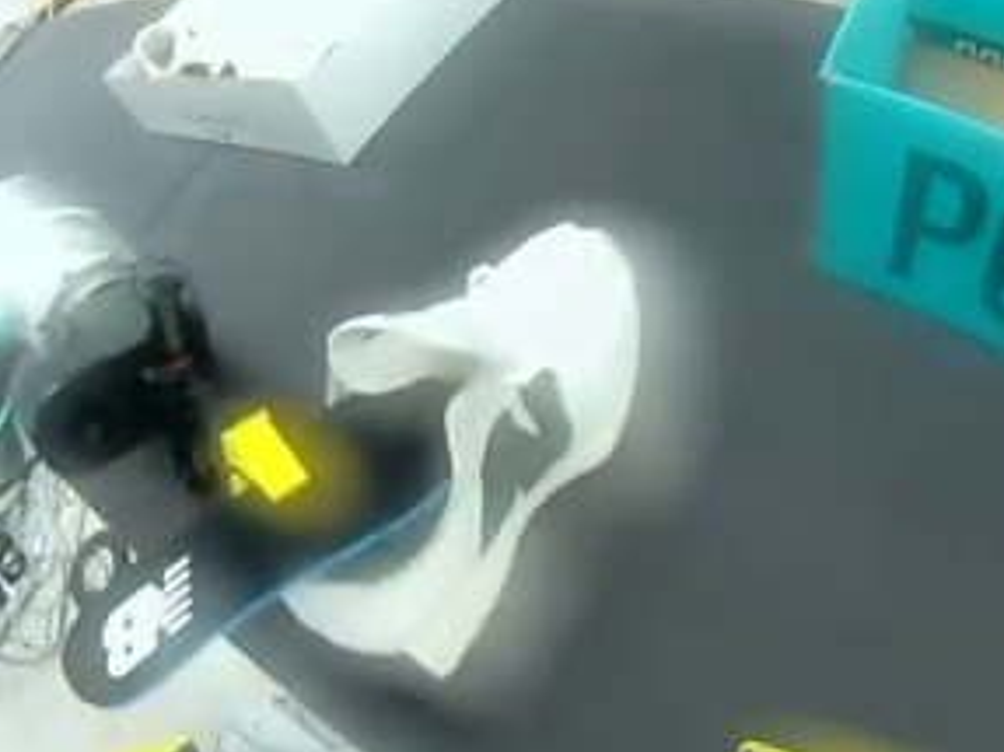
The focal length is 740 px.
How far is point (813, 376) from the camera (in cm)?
40.2
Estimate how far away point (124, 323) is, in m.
0.357
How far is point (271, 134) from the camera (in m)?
0.625
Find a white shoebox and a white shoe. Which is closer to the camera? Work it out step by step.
White shoebox: pixel (316, 26), depth ≈ 56.0 cm
White shoe: pixel (543, 330), depth ≈ 38.6 cm
Compare the depths: 38.6 < 56.0
Answer: white shoe
